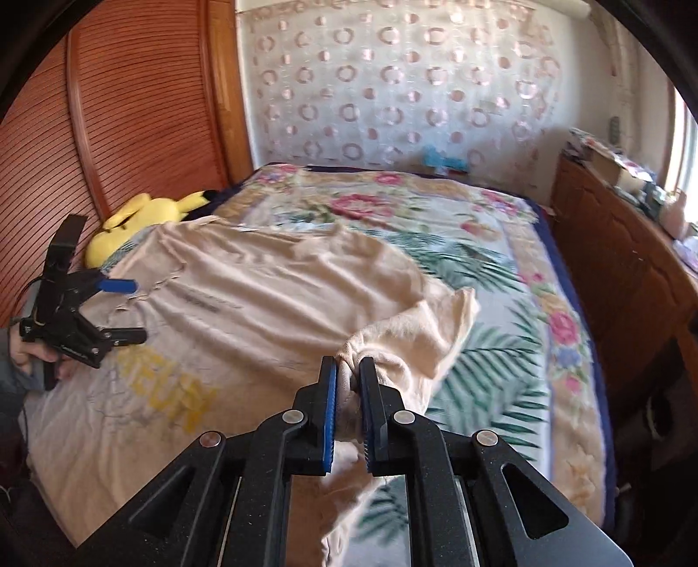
Prompt: depth from camera for point (186,130)
In cm, please. Round it.
Response: 88

Prompt: Okay, point (516,116) versus point (160,206): which one's closer to the camera?
Response: point (160,206)

Prompt: Which has more distance from the camera: point (162,189) or point (570,262)?
Response: point (570,262)

Prompt: How far does the camera sit from point (508,152) (cm)? Round it.
Response: 140

